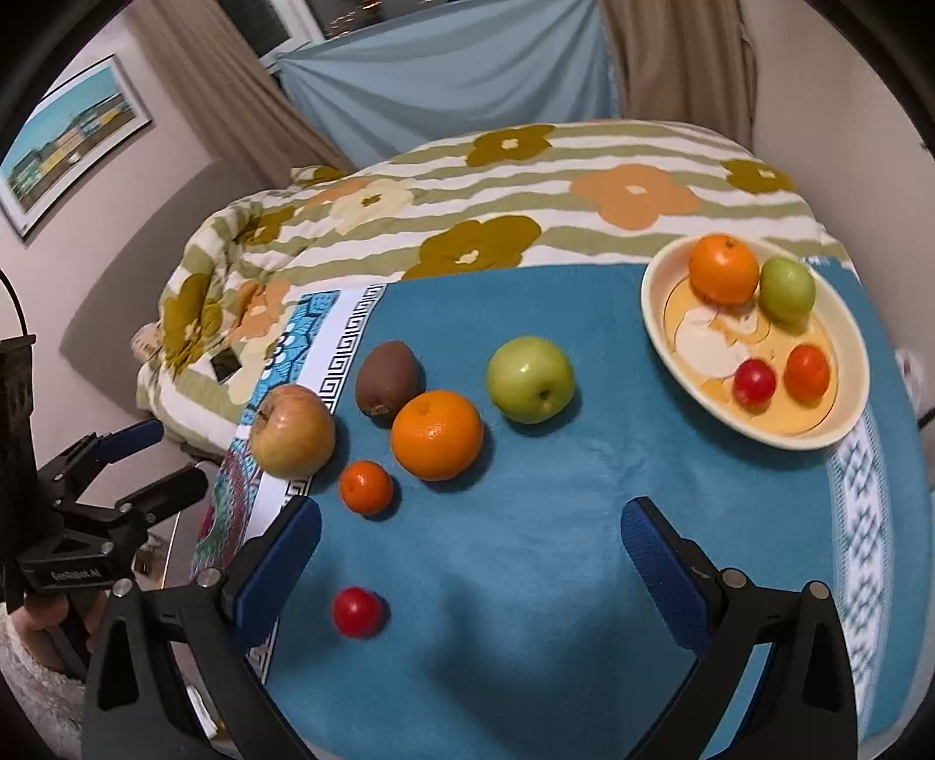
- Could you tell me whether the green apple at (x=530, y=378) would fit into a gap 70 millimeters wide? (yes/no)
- Yes
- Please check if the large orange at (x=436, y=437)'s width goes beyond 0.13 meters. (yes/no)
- No
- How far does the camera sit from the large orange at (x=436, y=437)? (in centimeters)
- 20.5 centimeters
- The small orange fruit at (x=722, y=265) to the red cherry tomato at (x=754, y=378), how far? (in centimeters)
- 9.0 centimeters
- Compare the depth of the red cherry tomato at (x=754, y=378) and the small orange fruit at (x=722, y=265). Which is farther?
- The small orange fruit
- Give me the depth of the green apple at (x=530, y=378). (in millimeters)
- 204 millimeters
